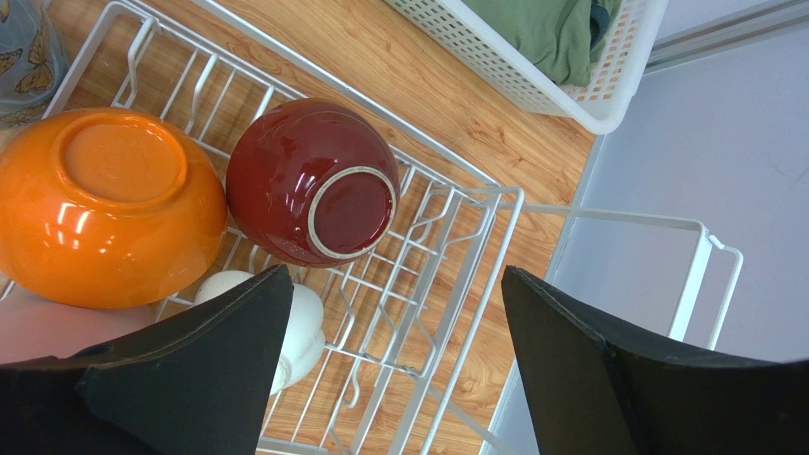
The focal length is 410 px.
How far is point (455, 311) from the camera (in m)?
0.315
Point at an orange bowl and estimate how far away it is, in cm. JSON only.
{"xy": [114, 209], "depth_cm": 18.7}
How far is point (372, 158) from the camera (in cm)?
24.7
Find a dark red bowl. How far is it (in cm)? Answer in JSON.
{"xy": [285, 190], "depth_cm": 23.1}
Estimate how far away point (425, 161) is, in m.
0.421
